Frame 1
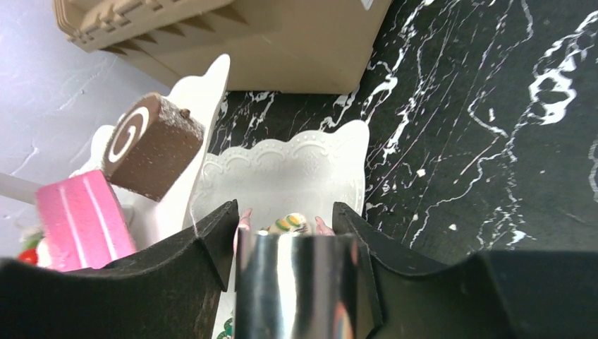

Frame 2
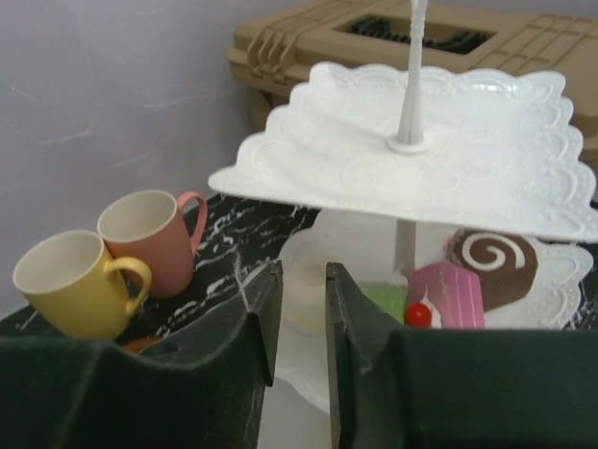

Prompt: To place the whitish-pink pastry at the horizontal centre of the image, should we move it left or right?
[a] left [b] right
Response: [a]

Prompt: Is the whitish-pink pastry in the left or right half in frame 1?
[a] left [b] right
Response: [a]

